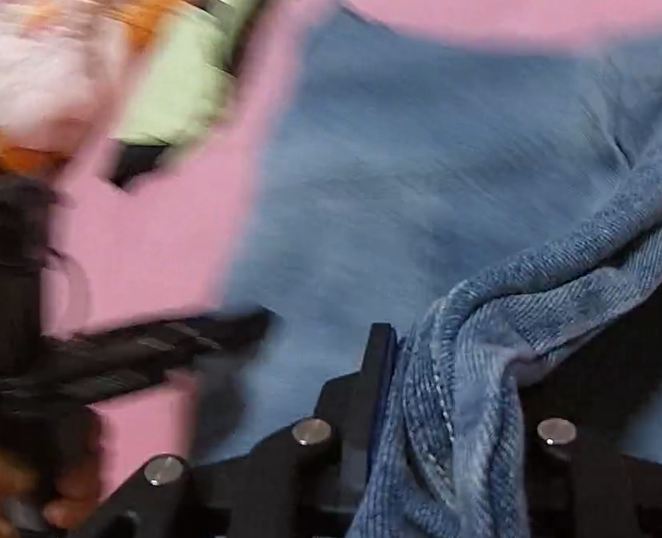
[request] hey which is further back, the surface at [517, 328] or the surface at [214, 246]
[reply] surface at [214, 246]
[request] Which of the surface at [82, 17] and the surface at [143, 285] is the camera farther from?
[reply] surface at [82, 17]
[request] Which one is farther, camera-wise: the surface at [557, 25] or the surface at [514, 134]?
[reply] surface at [557, 25]
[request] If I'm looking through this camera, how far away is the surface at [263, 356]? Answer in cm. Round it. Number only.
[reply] 26
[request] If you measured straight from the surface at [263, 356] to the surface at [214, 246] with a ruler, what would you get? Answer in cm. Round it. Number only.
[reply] 19
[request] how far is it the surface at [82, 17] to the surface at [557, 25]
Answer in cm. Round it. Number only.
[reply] 104
